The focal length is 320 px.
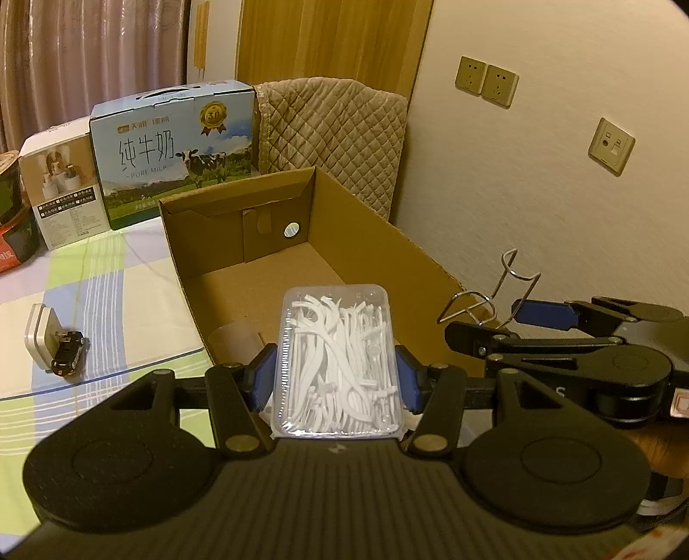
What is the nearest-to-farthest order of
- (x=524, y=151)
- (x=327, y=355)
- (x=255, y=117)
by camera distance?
(x=327, y=355) < (x=255, y=117) < (x=524, y=151)

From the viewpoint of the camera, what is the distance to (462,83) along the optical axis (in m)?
0.663

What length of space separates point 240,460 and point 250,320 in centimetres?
33.2

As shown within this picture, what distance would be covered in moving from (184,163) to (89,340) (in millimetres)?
315

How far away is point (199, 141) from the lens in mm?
461

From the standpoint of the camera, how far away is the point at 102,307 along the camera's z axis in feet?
1.135

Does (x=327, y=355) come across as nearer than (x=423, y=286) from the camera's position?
Yes

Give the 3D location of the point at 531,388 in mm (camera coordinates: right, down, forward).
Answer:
(56, 33, 77)

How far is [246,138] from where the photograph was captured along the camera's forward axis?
510 millimetres

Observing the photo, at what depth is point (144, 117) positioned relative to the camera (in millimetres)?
377

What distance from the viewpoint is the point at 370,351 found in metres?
0.138

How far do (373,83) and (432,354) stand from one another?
27.30 inches

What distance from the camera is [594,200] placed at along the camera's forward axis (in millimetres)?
487

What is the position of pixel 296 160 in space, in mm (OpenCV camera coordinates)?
(-91, -253, 685)

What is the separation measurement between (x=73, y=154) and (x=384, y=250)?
18.58 inches

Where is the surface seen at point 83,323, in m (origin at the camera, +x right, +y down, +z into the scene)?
(-0.331, 0.065, 0.321)

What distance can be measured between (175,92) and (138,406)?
0.525m

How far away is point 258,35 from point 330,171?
1.226 ft

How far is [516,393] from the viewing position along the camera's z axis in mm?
80

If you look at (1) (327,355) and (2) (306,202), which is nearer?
(1) (327,355)

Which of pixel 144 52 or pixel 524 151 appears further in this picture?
pixel 144 52

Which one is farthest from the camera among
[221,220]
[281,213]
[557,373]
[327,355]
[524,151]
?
[524,151]

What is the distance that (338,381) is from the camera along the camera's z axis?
0.420 feet
